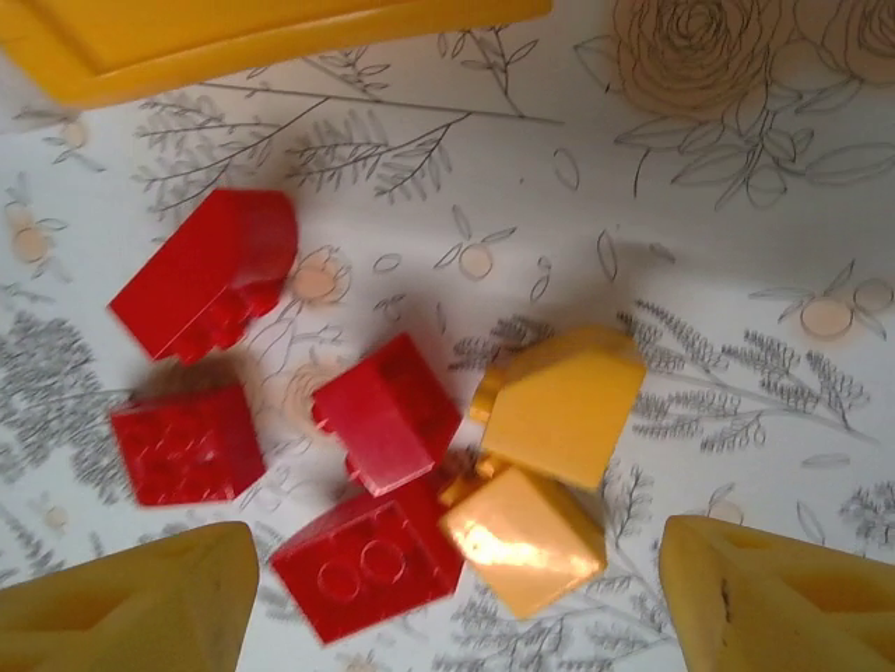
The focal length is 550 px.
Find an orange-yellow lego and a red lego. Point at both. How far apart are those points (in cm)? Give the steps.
Orange-yellow lego: at (554, 409), depth ≈ 12.2 cm
Red lego: at (216, 276), depth ≈ 13.3 cm
Offset across the image ≈ 8.6 cm
Depth offset = 13.3 − 12.2 = 1.1 cm
Distance = √(offset across the image² + depth offset²) = √(8.6² + 1.1²) = 8.7 cm
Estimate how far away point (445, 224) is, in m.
0.150
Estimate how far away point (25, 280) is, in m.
0.184
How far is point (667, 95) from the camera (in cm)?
13.2
